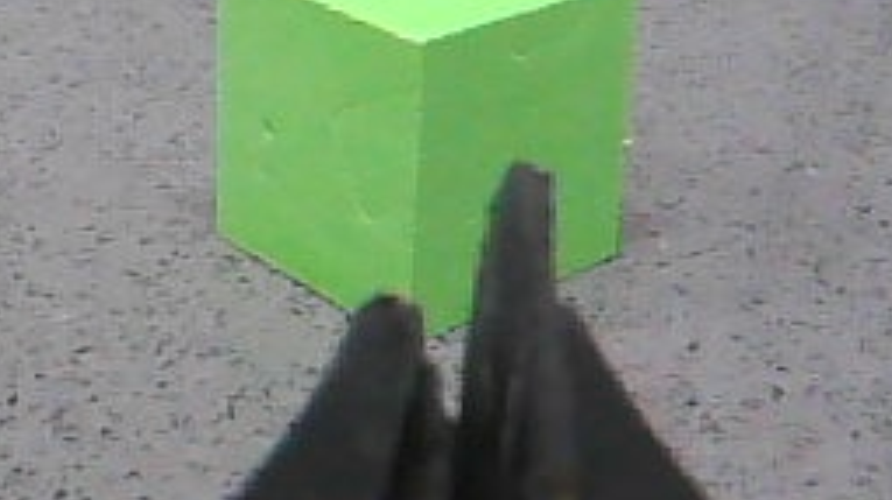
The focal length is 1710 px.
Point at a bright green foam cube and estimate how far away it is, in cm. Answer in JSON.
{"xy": [418, 117], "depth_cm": 30.6}
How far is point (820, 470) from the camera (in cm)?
29.2
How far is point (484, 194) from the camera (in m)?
0.324
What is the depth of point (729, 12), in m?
0.514
